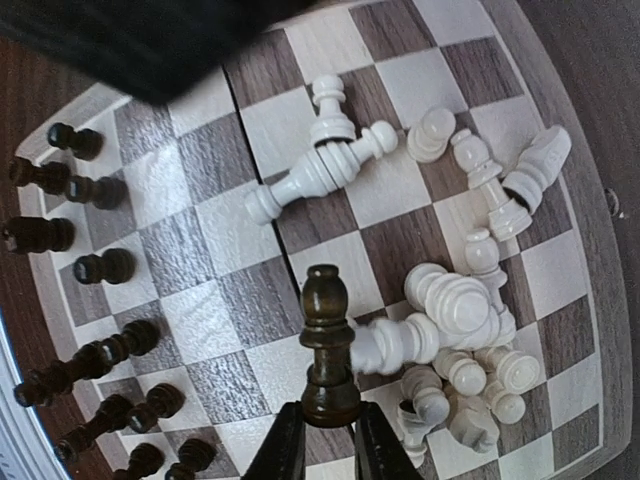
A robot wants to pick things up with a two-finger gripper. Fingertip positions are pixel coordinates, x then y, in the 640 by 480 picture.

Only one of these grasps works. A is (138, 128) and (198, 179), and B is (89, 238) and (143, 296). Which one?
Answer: B

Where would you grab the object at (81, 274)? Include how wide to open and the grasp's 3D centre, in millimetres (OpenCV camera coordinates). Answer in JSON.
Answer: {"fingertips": [[110, 225], [121, 307]], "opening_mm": 36, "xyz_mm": [-90, 12, 126]}

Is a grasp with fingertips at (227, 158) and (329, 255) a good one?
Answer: Yes

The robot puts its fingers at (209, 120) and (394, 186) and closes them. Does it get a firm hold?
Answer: No

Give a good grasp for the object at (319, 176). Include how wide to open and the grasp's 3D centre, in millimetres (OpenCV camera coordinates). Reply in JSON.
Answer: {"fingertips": [[278, 114], [355, 218]], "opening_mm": 49, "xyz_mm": [-3, -27, 122]}

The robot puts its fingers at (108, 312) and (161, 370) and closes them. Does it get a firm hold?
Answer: Yes

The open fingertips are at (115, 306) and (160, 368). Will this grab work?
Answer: Yes

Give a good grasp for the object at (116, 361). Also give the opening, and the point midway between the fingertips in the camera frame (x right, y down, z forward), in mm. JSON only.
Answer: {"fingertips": [[119, 300], [155, 375]], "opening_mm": 36, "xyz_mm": [-80, 43, 125]}

